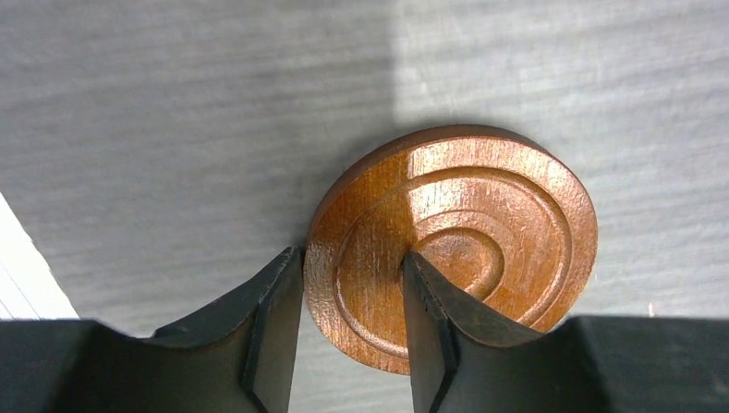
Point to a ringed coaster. [483, 216]
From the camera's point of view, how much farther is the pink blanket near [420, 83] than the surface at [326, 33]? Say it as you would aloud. not in view
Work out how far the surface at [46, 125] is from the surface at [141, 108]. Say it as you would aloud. three centimetres
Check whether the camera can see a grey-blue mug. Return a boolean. false
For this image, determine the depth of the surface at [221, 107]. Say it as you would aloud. twelve centimetres
